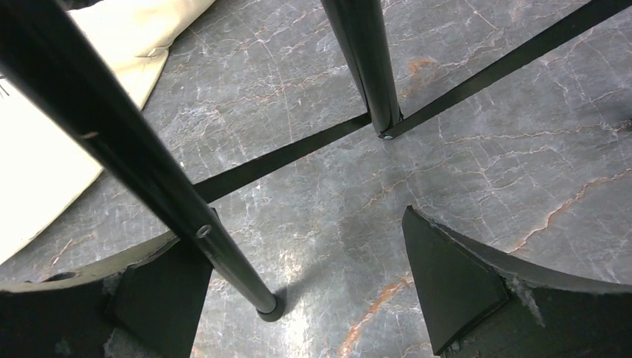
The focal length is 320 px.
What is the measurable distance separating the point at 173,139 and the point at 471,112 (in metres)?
0.247

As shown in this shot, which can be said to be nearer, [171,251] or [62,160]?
[171,251]

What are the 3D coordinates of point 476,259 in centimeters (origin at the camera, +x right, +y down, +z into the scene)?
(4.4, 2.2, 8.8)

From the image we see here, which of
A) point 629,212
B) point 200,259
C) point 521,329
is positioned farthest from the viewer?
point 629,212

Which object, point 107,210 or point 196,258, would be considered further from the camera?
point 107,210

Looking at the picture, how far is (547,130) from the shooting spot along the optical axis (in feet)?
0.665

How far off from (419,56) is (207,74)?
7.23 inches

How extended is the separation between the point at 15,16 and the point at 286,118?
0.219m

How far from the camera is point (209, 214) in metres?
0.099

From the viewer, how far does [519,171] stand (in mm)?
204

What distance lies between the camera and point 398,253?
8.55 inches

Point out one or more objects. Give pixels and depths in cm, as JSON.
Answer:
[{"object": "music stand leg", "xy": [149, 159], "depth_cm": 7.0}]

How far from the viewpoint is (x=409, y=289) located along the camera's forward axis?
21.1 centimetres

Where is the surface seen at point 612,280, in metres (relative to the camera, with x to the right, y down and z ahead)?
(0.168, 0.057, 0.181)

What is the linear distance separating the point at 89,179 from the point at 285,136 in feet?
0.618

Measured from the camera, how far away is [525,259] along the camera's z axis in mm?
195

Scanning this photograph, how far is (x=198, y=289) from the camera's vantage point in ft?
0.403

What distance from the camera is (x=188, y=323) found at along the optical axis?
0.113 m
